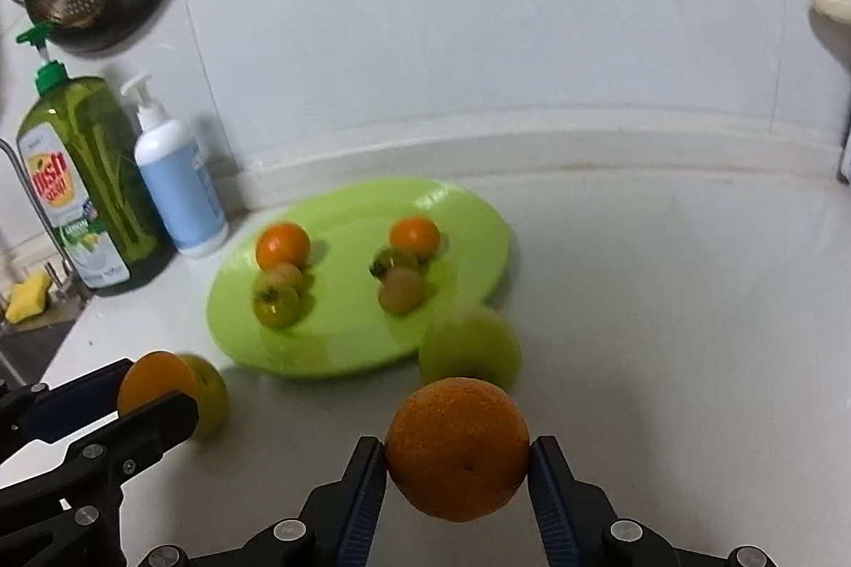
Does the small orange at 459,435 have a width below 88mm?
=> Yes.
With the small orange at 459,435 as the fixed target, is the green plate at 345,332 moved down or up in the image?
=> Down.
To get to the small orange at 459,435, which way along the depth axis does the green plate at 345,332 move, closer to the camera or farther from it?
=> Closer.
